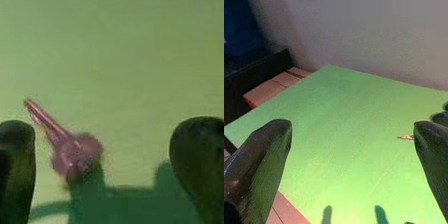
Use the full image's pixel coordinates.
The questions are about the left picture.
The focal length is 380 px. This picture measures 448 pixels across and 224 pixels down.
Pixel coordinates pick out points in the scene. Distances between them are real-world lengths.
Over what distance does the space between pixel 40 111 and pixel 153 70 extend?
0.197 feet

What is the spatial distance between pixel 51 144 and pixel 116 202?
3.8 cm

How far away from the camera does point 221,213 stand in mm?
82

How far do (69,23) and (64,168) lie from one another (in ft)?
0.282

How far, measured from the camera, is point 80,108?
17.8cm

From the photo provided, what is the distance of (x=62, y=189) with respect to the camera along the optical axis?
159 millimetres

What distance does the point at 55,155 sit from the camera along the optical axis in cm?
16.6

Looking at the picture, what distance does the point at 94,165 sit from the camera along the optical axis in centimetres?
16.5

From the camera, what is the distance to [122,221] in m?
0.154

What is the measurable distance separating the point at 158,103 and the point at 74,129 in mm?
42

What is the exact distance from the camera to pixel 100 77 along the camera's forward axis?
0.189 metres

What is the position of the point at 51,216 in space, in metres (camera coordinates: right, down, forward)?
(-0.025, 0.043, 0.153)

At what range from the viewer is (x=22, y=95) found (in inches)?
7.14

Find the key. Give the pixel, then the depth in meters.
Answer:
(64, 144), 0.168 meters

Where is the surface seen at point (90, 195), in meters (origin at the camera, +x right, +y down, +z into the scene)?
(-0.009, 0.035, 0.158)
